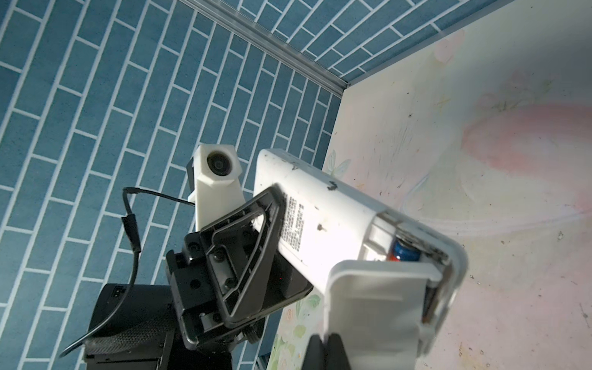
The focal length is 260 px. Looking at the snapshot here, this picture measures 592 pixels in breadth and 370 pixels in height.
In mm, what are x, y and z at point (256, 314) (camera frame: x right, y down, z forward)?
(-26, 81, 173)

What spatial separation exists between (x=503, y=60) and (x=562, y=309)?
28.0cm

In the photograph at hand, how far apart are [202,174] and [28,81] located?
0.517 meters

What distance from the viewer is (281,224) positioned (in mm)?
149

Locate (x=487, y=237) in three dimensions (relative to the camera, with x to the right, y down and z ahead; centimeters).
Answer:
(21.5, 5.5, 26.7)

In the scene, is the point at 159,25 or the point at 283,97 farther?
the point at 283,97

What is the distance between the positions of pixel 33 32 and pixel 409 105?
674mm

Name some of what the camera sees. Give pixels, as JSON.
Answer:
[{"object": "battery cover", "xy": [380, 318]}]

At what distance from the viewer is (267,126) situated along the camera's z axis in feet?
2.246

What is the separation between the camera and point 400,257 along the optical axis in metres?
0.091

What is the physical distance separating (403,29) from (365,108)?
0.503 ft

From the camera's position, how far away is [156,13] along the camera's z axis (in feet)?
1.940

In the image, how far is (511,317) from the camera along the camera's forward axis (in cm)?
22.5

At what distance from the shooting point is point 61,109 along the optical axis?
1.760 feet

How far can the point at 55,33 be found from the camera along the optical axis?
534mm

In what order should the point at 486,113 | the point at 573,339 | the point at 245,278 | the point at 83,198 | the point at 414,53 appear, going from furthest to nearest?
the point at 83,198
the point at 414,53
the point at 486,113
the point at 573,339
the point at 245,278

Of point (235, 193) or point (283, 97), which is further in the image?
point (283, 97)

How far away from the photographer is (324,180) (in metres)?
0.128
